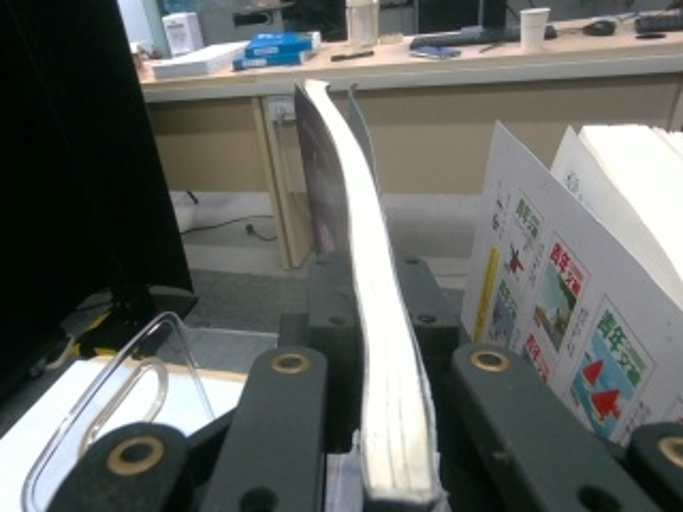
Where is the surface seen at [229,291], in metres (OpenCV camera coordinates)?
(-0.420, 0.132, 1.722)

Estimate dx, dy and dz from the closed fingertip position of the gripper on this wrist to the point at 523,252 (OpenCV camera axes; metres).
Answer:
(0.063, -0.008, 0.061)

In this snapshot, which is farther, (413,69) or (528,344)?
(413,69)

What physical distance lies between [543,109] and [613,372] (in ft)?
4.467

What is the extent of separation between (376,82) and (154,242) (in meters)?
0.846

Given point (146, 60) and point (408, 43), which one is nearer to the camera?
point (408, 43)

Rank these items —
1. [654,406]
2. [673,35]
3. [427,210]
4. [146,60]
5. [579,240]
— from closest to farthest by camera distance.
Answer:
[654,406]
[579,240]
[673,35]
[146,60]
[427,210]

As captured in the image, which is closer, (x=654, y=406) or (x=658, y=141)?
(x=654, y=406)

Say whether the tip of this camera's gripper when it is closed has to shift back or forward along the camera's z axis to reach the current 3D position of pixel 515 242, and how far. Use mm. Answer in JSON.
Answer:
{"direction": "forward", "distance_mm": 69}

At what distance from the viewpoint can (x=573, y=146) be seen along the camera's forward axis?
18.8cm

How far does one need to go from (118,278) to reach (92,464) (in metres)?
1.574

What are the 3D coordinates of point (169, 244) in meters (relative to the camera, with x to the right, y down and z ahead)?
(-0.556, -0.038, 1.479)

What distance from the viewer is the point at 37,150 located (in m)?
1.251

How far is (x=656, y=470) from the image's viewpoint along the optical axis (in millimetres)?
52

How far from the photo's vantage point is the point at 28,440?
1.328ft

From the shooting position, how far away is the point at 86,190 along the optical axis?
129.3cm

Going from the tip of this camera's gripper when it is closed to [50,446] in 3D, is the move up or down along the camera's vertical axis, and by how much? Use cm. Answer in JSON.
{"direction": "down", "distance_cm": 8.8}

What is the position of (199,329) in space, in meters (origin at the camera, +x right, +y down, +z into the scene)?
(-0.100, 0.052, 0.324)

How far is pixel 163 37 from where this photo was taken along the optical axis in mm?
4400

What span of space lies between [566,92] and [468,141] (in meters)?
0.281

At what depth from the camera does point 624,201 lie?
136 mm

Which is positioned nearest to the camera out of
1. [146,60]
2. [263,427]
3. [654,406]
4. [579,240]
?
[263,427]

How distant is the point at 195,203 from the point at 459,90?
5.132 ft

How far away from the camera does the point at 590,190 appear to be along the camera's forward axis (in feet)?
0.529

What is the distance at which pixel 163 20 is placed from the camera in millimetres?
4306

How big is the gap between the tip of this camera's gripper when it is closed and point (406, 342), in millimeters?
40

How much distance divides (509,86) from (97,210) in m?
1.227
